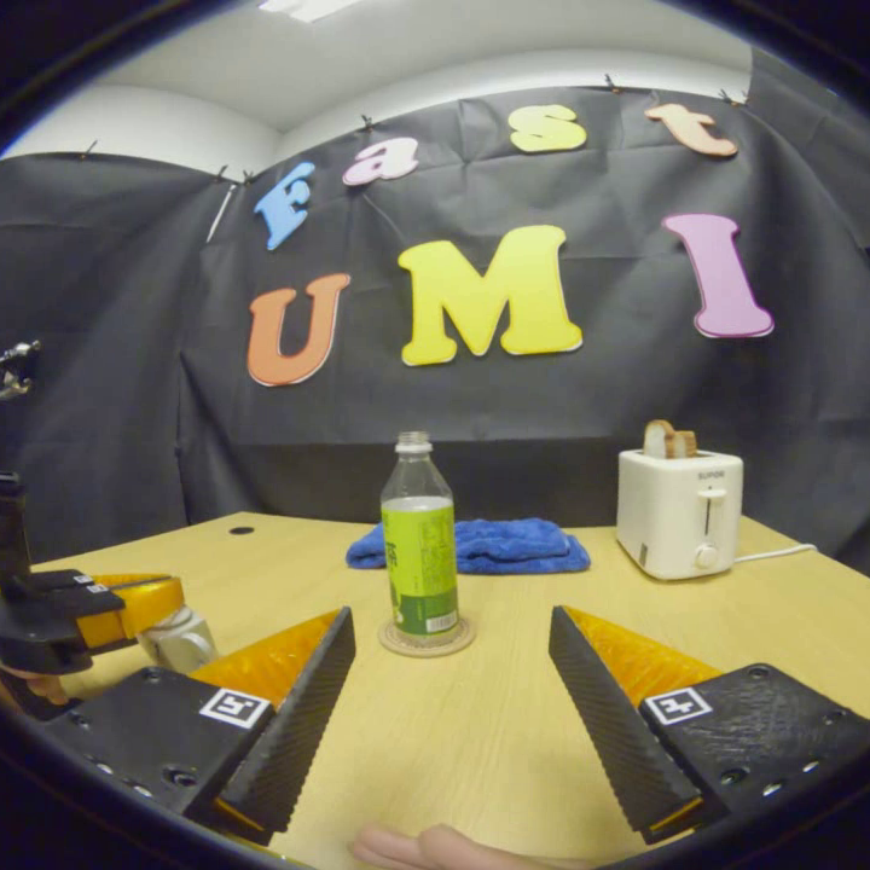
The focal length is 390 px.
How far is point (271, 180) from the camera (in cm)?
104.8
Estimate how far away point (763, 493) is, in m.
0.54
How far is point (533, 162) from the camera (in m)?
0.70
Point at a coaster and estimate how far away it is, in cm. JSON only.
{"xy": [405, 644], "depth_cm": 32.1}
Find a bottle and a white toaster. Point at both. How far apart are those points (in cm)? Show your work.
Bottle: pixel (416, 497), depth ≈ 31.4 cm
White toaster: pixel (678, 493), depth ≈ 38.3 cm
Offset across the image ≈ 28.4 cm
Depth offset = 38.3 − 31.4 = 6.9 cm
Total distance = √(offset across the image² + depth offset²) = √(28.4² + 6.9²) = 29.2 cm
